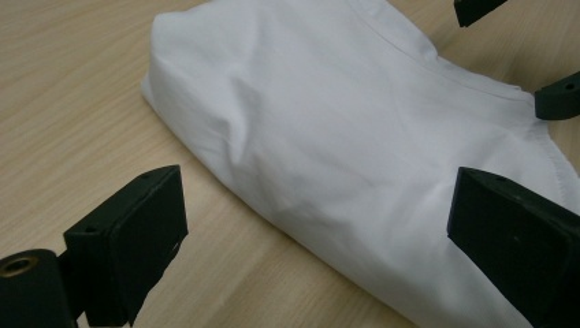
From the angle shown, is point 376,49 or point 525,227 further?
point 376,49

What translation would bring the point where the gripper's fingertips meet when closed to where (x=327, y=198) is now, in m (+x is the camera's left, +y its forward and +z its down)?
(-0.006, 0.012, 0.007)

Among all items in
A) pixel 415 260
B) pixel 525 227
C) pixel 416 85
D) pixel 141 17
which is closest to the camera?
pixel 525 227

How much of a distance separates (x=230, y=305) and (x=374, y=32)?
0.19 m

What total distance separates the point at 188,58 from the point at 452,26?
24.4 cm

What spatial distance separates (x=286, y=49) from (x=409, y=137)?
0.270ft

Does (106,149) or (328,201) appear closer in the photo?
(328,201)

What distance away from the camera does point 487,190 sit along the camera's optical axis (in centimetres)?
7.6

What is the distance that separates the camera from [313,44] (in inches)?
6.89

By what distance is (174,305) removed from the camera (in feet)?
0.41

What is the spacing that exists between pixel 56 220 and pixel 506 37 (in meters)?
0.37

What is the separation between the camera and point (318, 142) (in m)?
0.14

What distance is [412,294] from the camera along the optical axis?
0.12 meters

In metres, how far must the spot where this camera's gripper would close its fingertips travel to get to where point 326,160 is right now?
0.02

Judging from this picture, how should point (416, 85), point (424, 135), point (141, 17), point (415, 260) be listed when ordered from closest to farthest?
point (415, 260) → point (424, 135) → point (416, 85) → point (141, 17)

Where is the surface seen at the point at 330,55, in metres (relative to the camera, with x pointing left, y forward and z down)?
(-0.023, 0.172, -0.063)

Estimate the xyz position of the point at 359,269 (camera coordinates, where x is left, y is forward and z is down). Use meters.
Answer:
(-0.029, 0.124, 0.044)

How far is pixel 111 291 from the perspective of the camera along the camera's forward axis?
0.06 metres

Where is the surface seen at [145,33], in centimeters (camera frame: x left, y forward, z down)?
(10.9, 22.3, -9.9)

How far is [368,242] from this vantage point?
0.12m

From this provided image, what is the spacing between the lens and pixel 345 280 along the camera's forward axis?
0.448 feet

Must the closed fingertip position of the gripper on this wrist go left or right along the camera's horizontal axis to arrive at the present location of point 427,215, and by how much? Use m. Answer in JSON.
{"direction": "right", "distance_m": 0.046}

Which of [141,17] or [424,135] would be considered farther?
[141,17]

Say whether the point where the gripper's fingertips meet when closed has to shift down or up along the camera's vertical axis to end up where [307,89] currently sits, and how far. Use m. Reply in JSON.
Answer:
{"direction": "up", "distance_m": 0.045}

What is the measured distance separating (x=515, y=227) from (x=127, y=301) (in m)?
0.09

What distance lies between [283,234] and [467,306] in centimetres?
8.0

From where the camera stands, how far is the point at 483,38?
265 mm
